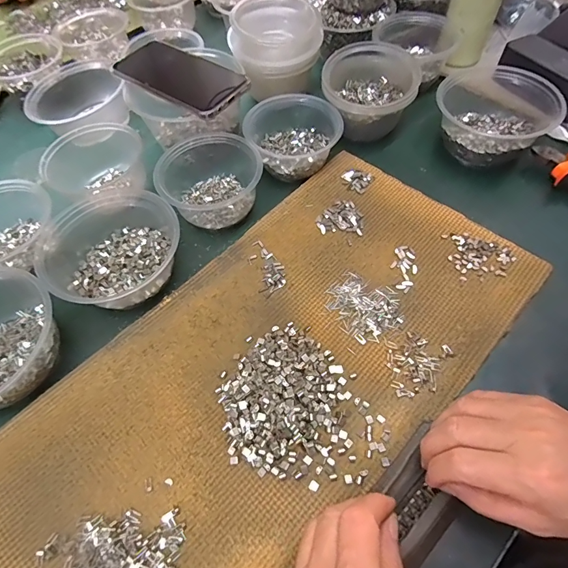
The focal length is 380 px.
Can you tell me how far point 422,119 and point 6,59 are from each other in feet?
1.981

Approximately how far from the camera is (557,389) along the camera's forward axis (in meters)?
0.328

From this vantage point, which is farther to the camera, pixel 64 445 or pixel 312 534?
pixel 64 445

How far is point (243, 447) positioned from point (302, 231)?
0.753ft

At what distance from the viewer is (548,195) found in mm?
446

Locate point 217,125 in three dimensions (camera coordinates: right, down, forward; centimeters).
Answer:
(-8.8, -20.9, 50.1)

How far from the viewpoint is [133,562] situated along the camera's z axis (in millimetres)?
270

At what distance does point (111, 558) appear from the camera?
0.271 metres

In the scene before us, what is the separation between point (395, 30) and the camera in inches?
22.07

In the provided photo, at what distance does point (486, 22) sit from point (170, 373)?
0.607 metres

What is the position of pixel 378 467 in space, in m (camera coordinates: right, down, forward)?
(0.073, 0.142, 0.295)

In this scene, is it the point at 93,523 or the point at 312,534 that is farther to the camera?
the point at 93,523

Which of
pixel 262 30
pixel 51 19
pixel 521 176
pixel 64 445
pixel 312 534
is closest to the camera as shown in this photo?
pixel 312 534

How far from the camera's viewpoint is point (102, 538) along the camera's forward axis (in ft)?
0.911

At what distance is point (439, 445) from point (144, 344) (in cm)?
26.6

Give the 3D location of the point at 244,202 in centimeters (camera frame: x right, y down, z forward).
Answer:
(-4.6, -9.5, 44.4)

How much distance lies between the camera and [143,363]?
1.165ft

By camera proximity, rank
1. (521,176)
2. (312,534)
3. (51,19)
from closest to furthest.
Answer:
(312,534) < (521,176) < (51,19)

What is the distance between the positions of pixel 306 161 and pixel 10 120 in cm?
45.8

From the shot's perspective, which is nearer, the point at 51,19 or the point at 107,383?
the point at 107,383

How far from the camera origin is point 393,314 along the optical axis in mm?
362

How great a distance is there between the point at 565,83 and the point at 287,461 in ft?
1.721

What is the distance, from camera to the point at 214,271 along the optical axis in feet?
1.328
